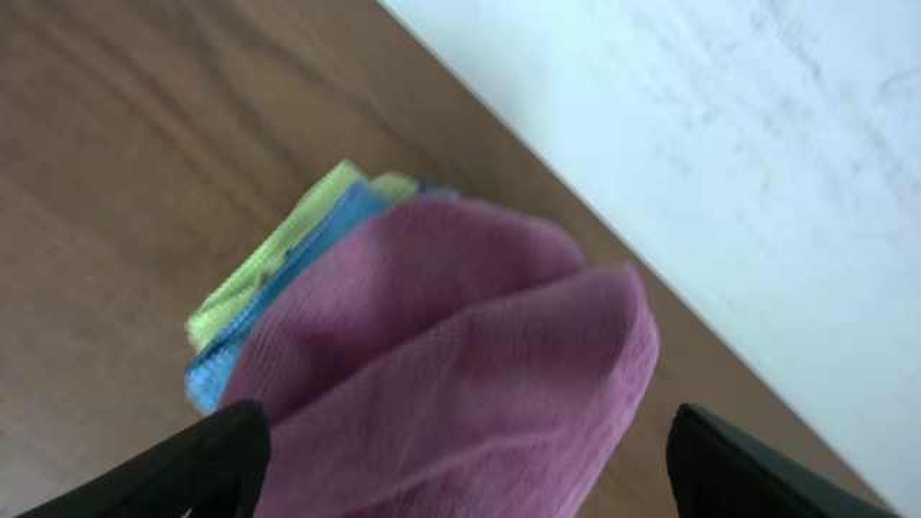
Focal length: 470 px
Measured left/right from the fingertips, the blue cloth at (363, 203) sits 0.042 m to the left.
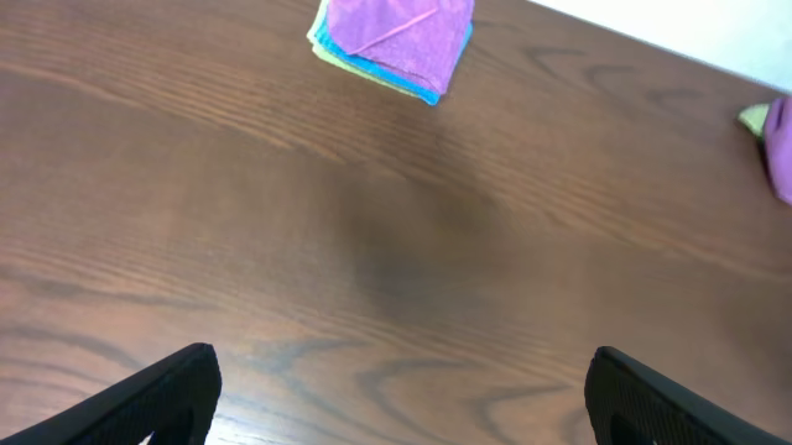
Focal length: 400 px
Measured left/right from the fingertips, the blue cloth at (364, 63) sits 0.039 m to the left.
